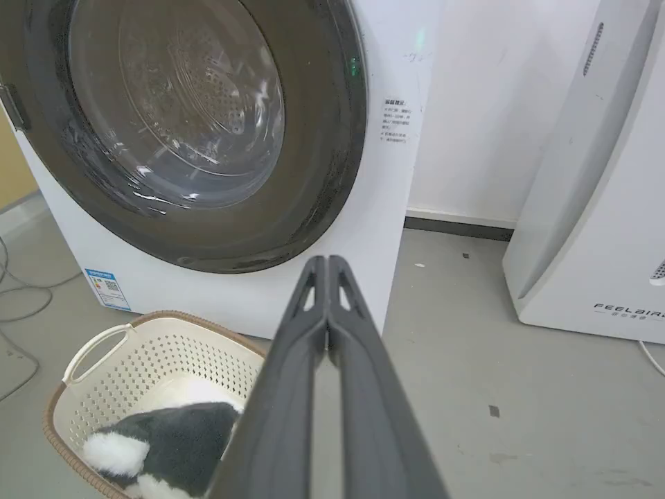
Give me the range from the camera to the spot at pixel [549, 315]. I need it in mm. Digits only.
737

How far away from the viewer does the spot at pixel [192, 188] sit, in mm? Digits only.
533

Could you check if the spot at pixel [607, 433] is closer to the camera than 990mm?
Yes

